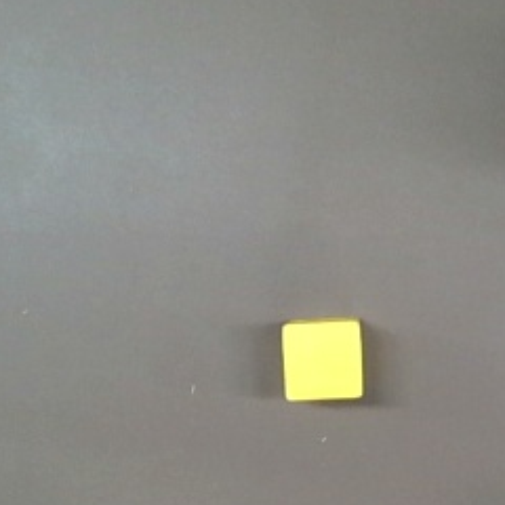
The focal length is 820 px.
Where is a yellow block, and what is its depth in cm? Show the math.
Position in the image: (322, 350)
Endpoints: (320, 320), (325, 398)
Apparent size = √((325 - 320)² + (398 - 320)²) = 78 px
Real size ≈ 5.0 cm
Depth = focal length × real size / apparent size = 820 × 5.0 / 78 = 52.6 cm
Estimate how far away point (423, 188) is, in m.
0.553
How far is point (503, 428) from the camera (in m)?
0.568
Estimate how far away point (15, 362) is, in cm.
58.2
